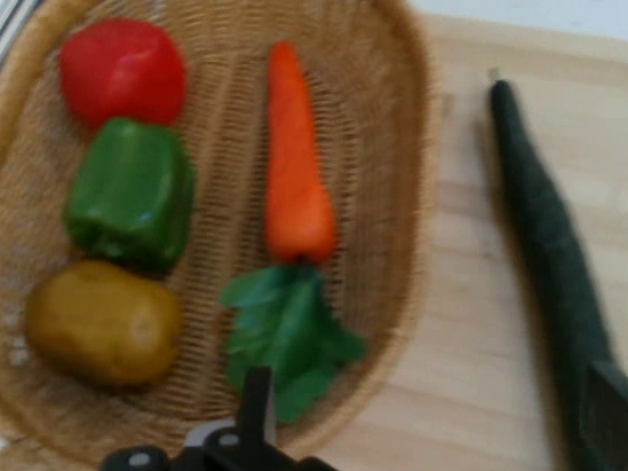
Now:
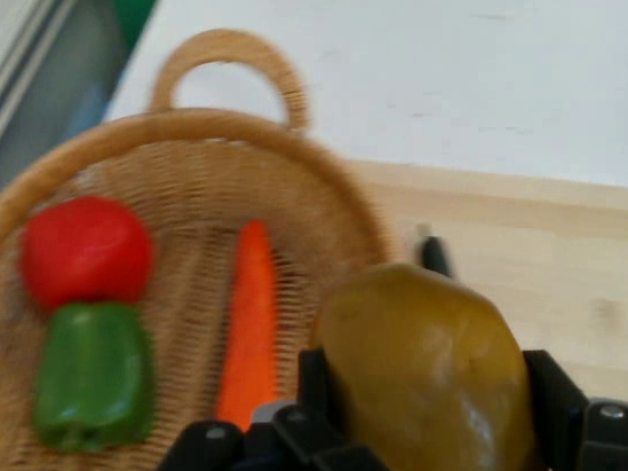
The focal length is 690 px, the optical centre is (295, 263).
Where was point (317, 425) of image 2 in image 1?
on the gripper
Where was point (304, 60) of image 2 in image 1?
out of view
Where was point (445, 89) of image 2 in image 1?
out of view
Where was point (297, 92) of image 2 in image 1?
out of view
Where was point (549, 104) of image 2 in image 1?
out of view
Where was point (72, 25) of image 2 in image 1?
out of view
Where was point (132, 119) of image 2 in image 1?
out of view
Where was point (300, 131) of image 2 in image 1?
out of view
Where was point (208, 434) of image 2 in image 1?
on the gripper
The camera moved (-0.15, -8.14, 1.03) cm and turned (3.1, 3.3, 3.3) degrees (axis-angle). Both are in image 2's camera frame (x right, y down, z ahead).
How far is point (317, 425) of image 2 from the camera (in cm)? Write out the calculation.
In image 1: it moves with the camera, so can't triangulate
Depth ≈ 13.1 cm
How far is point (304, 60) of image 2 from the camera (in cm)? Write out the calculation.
In image 1: out of view, so can't triangulate
Depth ≈ 58.5 cm
